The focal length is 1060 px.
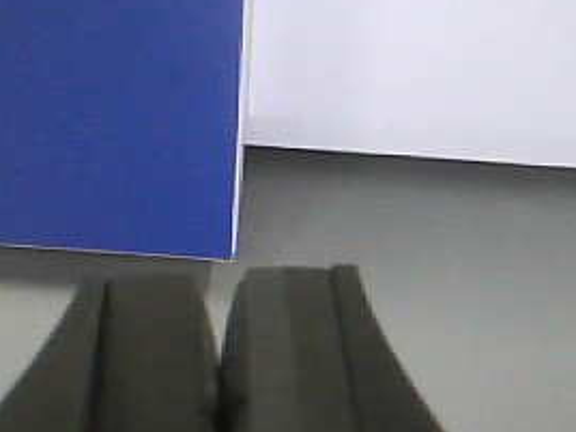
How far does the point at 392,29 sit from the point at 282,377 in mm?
1468

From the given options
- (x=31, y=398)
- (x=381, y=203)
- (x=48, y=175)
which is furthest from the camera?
(x=381, y=203)

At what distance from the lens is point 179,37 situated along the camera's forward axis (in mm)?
1159

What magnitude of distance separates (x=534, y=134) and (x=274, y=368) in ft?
5.19

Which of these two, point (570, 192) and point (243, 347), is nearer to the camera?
point (243, 347)

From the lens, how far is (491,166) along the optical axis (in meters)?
1.66

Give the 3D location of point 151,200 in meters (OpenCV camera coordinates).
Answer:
(-0.168, -0.018, 1.298)

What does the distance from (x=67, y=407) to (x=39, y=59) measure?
1136mm

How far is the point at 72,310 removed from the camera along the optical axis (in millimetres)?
106

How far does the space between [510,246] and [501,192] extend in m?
0.12

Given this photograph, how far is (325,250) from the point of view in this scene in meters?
1.49

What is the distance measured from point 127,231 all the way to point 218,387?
124.3cm

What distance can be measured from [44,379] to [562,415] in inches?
49.73

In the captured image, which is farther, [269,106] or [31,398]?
[269,106]

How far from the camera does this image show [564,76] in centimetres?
156.4

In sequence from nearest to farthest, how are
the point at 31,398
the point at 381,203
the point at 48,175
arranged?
the point at 31,398, the point at 48,175, the point at 381,203

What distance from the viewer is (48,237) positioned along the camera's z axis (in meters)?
1.33

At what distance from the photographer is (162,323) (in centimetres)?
10.4

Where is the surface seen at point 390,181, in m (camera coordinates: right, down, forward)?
(0.154, -0.053, 1.621)

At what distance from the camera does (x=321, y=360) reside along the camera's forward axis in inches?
3.87

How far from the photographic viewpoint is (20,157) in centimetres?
126.3

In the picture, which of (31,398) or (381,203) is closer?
(31,398)

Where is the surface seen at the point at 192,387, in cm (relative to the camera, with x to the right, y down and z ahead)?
(-0.9, 1.5, 9.7)
